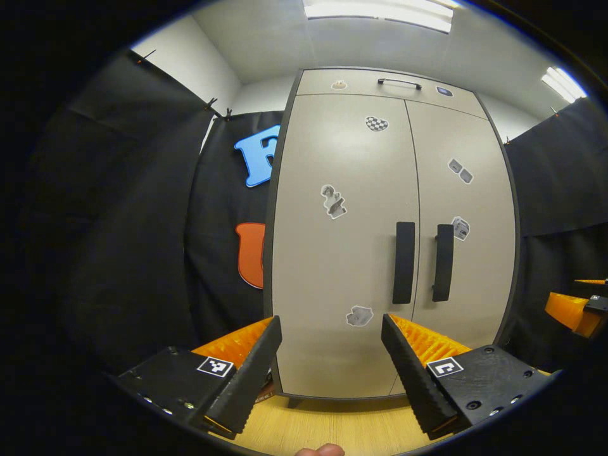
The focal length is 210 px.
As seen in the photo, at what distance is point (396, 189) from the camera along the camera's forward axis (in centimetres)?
35.5

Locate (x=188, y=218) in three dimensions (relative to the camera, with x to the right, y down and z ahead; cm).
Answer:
(-57.2, -5.5, 88.1)

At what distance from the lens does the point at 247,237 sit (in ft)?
3.191

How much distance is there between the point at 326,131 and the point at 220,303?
1034 millimetres

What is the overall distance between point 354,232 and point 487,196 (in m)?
0.294

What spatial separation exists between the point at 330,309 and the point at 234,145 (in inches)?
42.53

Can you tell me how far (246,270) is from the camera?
96.1 centimetres

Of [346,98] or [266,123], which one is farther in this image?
[266,123]

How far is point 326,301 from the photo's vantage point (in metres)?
0.356

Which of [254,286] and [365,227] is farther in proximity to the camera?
[254,286]

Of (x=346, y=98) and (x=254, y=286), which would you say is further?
(x=254, y=286)

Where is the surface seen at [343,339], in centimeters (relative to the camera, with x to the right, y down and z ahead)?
(7.0, 25.5, 34.4)

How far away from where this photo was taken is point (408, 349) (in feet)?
0.271

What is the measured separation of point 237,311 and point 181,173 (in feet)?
2.701

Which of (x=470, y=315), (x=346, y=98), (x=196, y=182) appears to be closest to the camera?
(x=470, y=315)

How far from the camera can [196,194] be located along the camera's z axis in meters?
0.919

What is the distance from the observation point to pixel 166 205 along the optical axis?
2.397 ft

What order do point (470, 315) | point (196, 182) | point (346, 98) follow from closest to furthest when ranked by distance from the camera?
point (470, 315) → point (346, 98) → point (196, 182)

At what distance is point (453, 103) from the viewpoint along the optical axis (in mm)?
309

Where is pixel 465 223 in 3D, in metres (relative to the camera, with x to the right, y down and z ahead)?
(0.304, -0.010, 0.295)

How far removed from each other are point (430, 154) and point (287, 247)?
363 mm

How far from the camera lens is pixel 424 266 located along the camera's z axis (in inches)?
12.69

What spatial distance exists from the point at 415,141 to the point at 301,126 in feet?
0.832
